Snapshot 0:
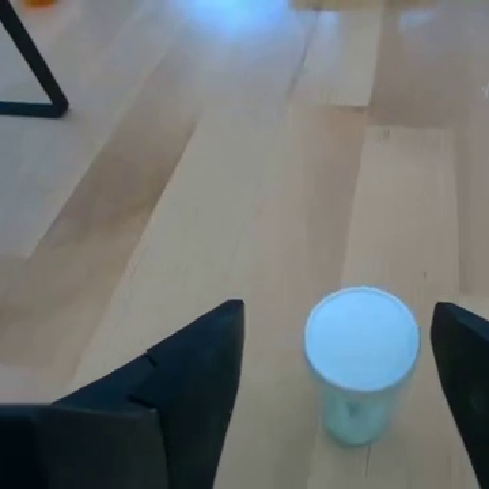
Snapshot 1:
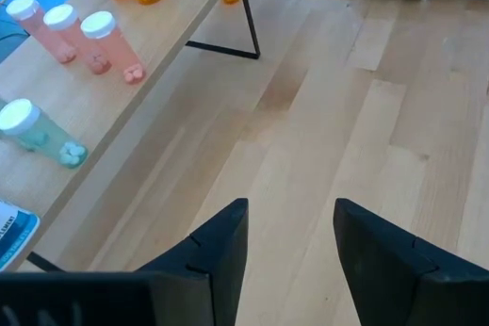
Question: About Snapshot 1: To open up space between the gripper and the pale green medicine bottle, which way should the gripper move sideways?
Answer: right

